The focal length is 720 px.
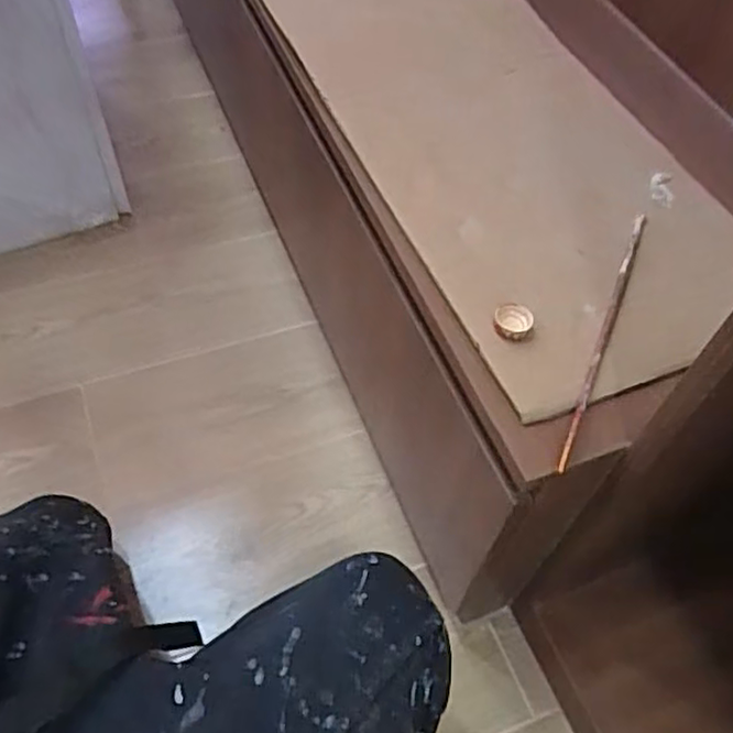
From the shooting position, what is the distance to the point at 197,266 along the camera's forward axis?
1.141 m

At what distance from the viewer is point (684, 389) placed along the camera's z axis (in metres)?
0.470

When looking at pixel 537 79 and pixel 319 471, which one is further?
pixel 319 471

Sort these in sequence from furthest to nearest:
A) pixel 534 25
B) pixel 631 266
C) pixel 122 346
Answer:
pixel 122 346 → pixel 534 25 → pixel 631 266

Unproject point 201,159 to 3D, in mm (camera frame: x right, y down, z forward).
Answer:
(-293, -370, 1275)

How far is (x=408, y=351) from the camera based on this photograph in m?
0.881

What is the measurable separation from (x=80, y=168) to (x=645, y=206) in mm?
795

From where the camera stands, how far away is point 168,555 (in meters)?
0.875

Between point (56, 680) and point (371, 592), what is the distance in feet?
0.789

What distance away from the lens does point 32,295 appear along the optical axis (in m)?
1.079

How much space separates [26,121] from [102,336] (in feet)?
1.022

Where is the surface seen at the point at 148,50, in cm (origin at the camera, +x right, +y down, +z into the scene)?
(-47.5, -68.9, 155.7)

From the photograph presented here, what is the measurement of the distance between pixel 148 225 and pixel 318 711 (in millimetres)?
933

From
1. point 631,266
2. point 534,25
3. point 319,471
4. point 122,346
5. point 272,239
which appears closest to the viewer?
point 631,266

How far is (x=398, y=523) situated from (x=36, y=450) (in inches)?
18.93

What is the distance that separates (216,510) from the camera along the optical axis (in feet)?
3.001

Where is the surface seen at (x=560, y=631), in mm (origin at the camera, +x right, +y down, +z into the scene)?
(212, 289, 781)

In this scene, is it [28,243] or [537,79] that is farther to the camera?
[28,243]

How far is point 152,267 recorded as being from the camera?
1139 mm

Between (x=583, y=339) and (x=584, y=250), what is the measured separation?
96mm

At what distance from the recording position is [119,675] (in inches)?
20.71

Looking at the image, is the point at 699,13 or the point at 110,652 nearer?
the point at 110,652

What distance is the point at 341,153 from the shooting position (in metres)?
0.720
